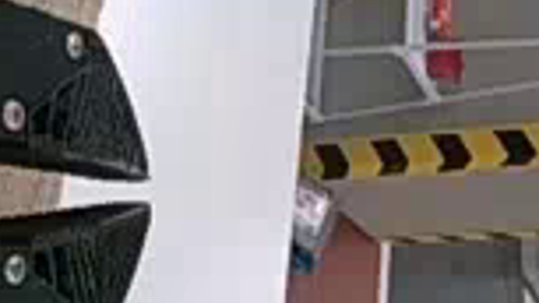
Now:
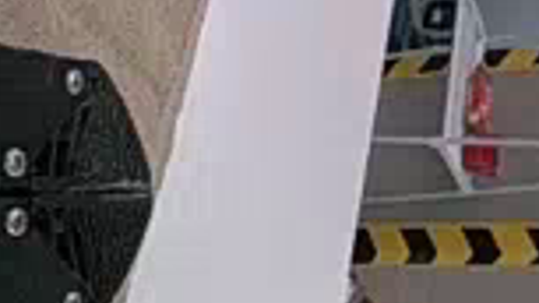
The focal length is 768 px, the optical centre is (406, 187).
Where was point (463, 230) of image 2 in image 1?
[432, 138]
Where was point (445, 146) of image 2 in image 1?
[409, 54]
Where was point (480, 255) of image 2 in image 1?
[451, 161]
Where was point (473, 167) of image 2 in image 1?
[438, 73]
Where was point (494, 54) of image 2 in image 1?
out of view
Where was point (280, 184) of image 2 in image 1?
[224, 36]
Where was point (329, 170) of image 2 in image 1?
[274, 28]
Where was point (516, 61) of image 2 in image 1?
out of view
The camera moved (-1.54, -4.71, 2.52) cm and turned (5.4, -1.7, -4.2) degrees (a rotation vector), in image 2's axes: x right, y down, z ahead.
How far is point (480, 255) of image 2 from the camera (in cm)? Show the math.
In image 1: (451, 161)
Lens distortion: small
With the camera's turn undone = (451, 161) rotated by (-5.4, 1.7, 4.2) degrees = (473, 238)
Disparity in y = 238 - 255 = -17 px
Pixels from centre = 238 - 187 = 51 px
Depth = (focal length × move down - pixels from centre × move ahead) / disparity = (768 × (-4.71) - 51 × 2.52) / (-17) = (-3617.28 - 128.52) / (-17) = -3745.8 / (-17) = 220.3 cm
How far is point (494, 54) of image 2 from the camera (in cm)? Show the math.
In image 1: out of view, so can't triangulate
Estimated depth ≈ 245.8 cm
